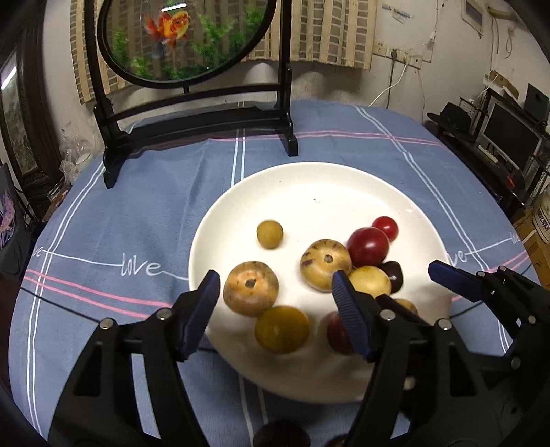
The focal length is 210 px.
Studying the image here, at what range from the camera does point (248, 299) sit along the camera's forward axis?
0.146 metres

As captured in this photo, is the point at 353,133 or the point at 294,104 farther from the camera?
the point at 294,104

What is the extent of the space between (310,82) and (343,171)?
0.848m

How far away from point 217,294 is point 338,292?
0.217 ft

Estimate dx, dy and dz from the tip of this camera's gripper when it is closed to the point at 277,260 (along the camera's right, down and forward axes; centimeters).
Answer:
(0.3, 0.6, 7.1)

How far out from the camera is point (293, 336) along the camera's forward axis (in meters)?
0.125

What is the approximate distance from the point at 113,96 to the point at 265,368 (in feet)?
4.176

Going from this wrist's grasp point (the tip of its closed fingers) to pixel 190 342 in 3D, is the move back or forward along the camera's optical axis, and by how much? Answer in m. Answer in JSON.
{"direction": "back", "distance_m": 0.062}

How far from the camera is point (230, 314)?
15.5 cm

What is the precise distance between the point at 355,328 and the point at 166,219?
0.234 m

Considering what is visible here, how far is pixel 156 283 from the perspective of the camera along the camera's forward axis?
17.0 cm

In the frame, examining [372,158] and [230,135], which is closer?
[372,158]

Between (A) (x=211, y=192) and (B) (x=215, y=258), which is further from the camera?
(A) (x=211, y=192)

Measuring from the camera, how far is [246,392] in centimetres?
11.9

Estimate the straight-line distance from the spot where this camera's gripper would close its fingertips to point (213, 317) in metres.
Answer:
0.063

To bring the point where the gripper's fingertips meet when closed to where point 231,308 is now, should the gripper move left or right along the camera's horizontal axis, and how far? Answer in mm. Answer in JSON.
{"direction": "left", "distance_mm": 33}

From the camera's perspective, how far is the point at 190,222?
0.234 m

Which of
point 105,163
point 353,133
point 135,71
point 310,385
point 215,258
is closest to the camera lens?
point 310,385

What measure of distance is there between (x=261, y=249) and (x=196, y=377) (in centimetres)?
13.7

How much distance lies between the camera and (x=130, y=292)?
0.170m

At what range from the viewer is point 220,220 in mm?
208

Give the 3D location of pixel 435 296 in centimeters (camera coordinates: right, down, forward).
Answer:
(15.7, 7.7, 15.2)

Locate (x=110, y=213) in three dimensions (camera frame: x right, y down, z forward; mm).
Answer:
(-246, -8, 246)

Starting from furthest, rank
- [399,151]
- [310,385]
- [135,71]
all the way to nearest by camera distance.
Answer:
[399,151] → [135,71] → [310,385]

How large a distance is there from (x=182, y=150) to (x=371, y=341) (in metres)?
0.389

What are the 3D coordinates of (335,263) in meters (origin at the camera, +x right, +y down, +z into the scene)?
(0.050, 0.037, 0.165)

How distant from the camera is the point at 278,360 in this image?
13.4 centimetres
